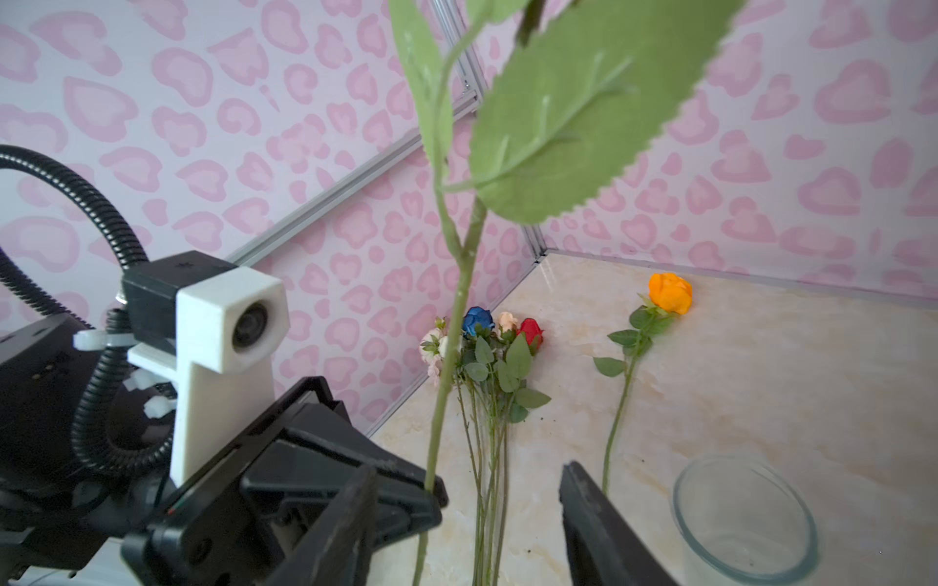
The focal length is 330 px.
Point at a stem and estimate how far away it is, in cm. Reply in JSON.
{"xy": [633, 363], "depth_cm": 50.7}
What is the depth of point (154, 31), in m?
0.465
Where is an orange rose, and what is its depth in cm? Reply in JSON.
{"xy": [669, 289], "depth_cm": 52.6}
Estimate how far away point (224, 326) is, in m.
0.117
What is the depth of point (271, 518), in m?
0.135
